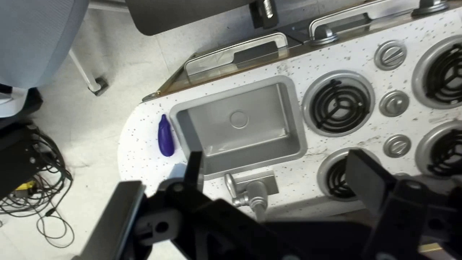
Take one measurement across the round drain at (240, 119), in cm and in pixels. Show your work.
True size ≈ 4.1 cm
Opposite edges: (230, 119), (248, 119)
Apparent size = 248 - 230 = 18 px
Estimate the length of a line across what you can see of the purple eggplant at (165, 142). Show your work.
True size ≈ 7.9 cm
Opposite edges: (161, 117), (168, 156)
Apparent size = sqrt((168 - 161)^2 + (156 - 117)^2) = 40 px
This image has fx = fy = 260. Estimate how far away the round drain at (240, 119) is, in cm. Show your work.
Depth = focal length * true size / apparent size = 260 * 4.1 / 18 = 59.2 cm
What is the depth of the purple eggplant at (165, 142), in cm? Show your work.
Depth = focal length * true size / apparent size = 260 * 7.9 / 40 = 51.4 cm
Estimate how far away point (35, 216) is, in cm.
138.1
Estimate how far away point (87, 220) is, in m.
1.382
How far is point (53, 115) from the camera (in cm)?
113.6
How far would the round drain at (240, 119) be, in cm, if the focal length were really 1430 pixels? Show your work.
Depth = focal length * true size / apparent size = 1430 * 4.1 / 18 = 325.7 cm
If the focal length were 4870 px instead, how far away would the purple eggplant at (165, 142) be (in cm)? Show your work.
Depth = focal length * true size / apparent size = 4870 * 7.9 / 40 = 961.8 cm
